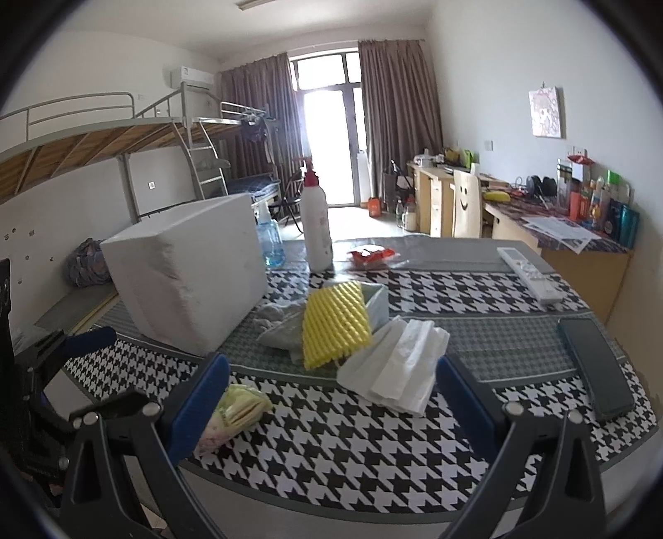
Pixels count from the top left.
The point at <268, 149> is more remote from the camera than the point at <254, 252> by 2.81 metres.
Between the point at <240, 209> and the point at <398, 139>, the one more in the foreground is the point at <240, 209>.
The range from the camera to the point at <250, 320> is 0.34 metres.
